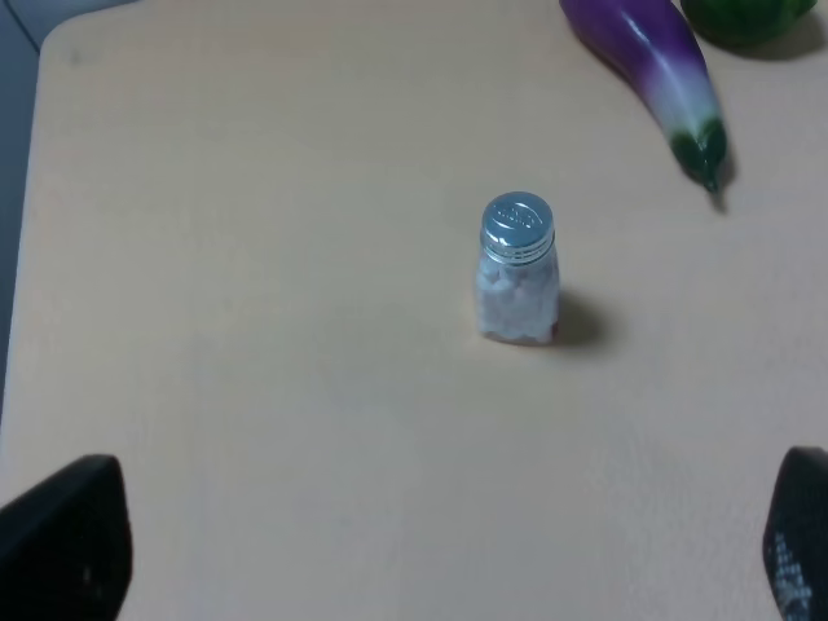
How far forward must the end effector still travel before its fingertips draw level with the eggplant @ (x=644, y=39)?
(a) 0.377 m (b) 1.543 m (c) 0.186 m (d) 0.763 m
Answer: (a) 0.377 m
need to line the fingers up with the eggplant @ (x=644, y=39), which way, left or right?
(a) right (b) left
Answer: (a) right
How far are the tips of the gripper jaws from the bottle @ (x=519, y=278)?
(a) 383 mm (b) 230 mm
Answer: (b) 230 mm
